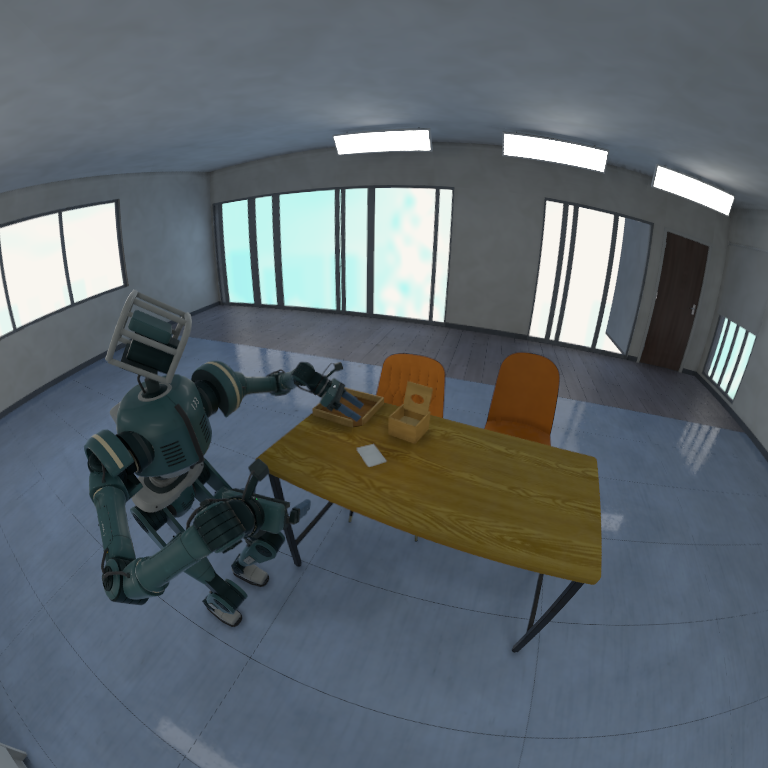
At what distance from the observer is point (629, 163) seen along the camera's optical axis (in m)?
2.722

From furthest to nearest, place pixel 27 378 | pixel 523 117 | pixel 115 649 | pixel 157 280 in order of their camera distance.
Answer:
pixel 157 280 → pixel 27 378 → pixel 523 117 → pixel 115 649

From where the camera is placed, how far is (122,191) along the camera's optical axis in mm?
3393

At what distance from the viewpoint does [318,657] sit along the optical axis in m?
1.087

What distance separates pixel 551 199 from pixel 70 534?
5869 mm

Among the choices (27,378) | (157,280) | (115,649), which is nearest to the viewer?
(115,649)

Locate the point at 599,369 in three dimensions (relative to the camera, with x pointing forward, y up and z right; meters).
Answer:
(3.763, 0.188, 2.788)

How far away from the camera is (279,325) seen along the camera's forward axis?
4.881 m

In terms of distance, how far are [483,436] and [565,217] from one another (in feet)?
12.833

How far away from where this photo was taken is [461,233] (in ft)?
13.850

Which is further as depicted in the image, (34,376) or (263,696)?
(34,376)

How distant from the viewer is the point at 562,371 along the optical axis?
12.018 ft

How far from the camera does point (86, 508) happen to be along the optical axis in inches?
62.12

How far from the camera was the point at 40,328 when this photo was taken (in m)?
2.733

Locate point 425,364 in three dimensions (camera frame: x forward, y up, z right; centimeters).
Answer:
(174.2, 10.1, 21.5)

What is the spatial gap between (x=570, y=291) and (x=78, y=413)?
1055.9cm

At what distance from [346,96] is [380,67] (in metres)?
0.701

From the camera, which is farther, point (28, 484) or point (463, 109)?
point (463, 109)

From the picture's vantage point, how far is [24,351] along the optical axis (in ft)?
8.333

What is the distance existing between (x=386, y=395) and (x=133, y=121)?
3.191m

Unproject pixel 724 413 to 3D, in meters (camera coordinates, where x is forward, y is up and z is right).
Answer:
(2.762, -0.380, 4.388)

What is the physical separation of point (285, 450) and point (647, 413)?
3.551 metres

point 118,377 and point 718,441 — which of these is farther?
point 118,377
